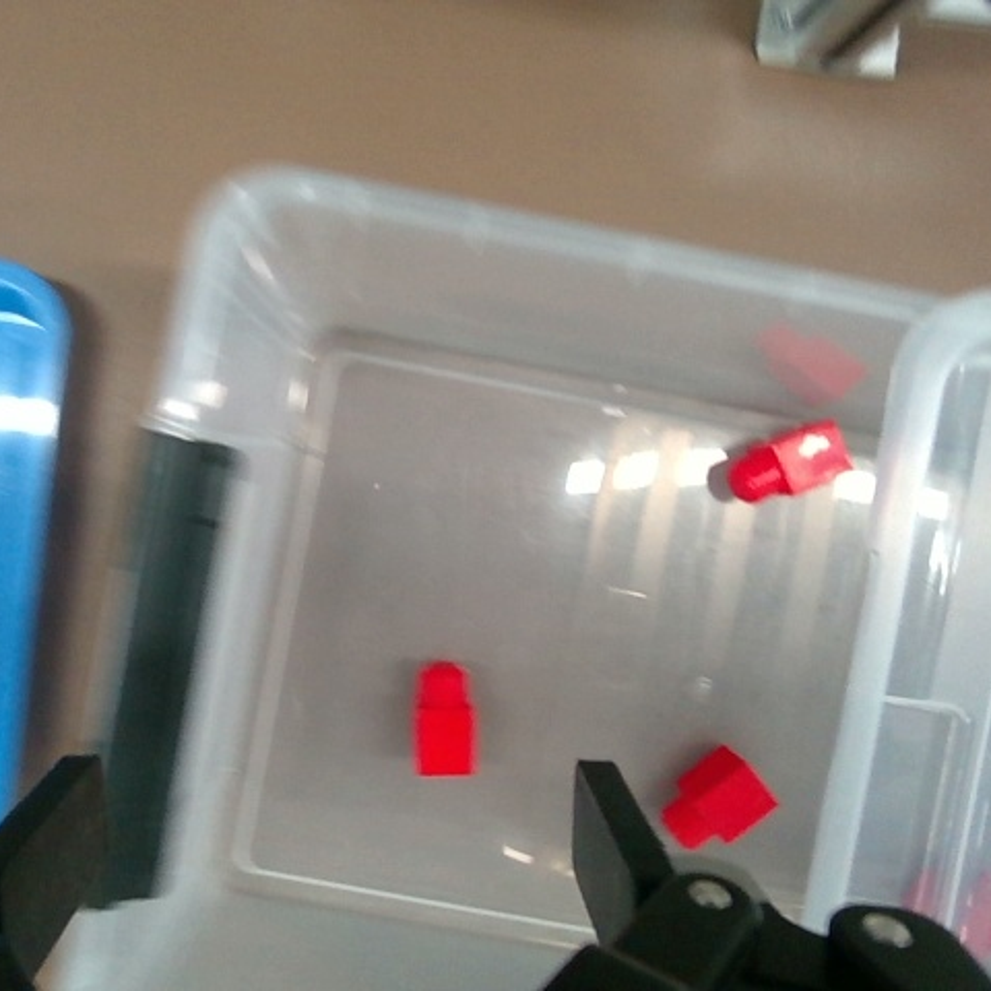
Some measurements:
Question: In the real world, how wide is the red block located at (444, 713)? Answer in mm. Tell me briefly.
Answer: Best guess: 32 millimetres.

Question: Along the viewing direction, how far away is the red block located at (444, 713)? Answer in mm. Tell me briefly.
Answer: Approximately 426 millimetres.

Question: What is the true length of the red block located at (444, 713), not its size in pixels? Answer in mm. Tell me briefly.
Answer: Best guess, 61 millimetres.

